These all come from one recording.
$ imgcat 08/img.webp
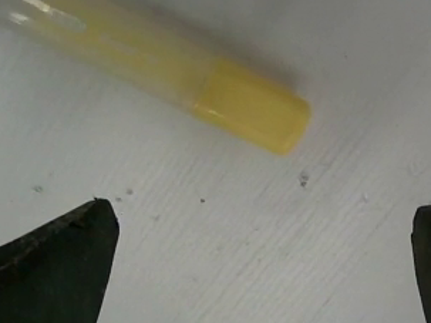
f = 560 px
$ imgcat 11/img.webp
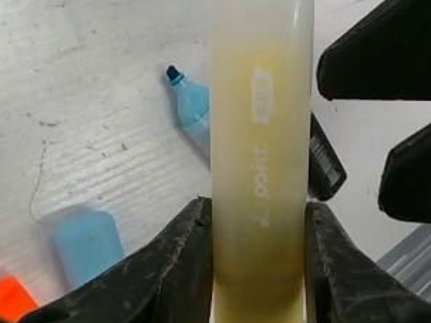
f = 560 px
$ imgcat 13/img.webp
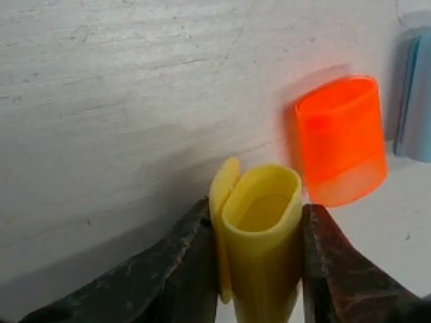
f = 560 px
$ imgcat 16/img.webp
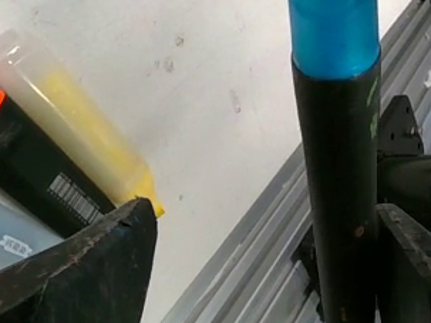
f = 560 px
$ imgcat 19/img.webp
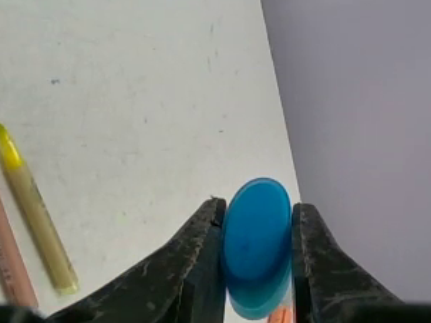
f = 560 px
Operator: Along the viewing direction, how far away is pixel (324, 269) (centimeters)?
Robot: 9.5
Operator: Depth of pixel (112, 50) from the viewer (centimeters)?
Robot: 42.7
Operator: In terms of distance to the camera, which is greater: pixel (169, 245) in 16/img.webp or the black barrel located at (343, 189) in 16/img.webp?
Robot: pixel (169, 245) in 16/img.webp
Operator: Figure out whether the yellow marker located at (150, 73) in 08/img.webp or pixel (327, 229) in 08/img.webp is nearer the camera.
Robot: yellow marker located at (150, 73) in 08/img.webp
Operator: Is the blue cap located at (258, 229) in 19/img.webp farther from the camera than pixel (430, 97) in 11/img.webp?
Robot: no
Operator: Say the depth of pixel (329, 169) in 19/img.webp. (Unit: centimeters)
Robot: 77.1
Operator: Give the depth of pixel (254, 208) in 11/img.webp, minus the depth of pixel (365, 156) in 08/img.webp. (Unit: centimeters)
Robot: -9.6
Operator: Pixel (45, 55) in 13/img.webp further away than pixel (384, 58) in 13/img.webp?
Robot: no
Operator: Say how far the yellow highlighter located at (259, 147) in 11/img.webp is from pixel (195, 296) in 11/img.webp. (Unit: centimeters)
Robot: 3.7
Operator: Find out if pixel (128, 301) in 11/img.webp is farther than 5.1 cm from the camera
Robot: yes
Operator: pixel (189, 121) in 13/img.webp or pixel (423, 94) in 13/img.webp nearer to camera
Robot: pixel (189, 121) in 13/img.webp
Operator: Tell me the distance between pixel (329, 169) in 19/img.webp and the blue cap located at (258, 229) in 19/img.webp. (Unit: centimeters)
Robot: 66.2
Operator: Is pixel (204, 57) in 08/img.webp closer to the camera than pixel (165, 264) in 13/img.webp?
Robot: no
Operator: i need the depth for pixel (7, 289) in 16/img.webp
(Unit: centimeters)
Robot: 9.1
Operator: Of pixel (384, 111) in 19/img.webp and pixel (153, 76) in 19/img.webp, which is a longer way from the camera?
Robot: pixel (384, 111) in 19/img.webp
